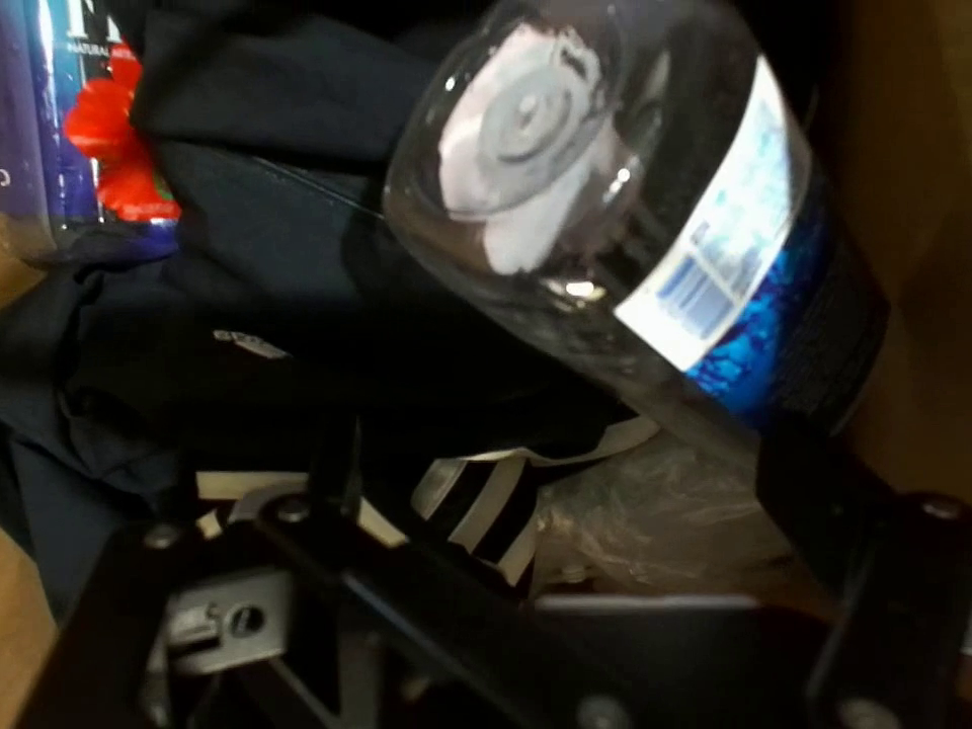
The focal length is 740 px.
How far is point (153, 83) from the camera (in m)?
0.230
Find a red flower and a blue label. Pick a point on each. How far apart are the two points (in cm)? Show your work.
Red flower: at (105, 128), depth ≈ 26.3 cm
Blue label: at (763, 324), depth ≈ 14.2 cm
Gap across the image ≈ 19.3 cm
Depth gap = 26.3 - 14.2 = 12.1 cm
Distance = √(gap across the image² + depth gap²) = √(19.3² + 12.1²) = 22.8 cm
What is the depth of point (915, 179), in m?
0.162
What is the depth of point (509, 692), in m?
0.072
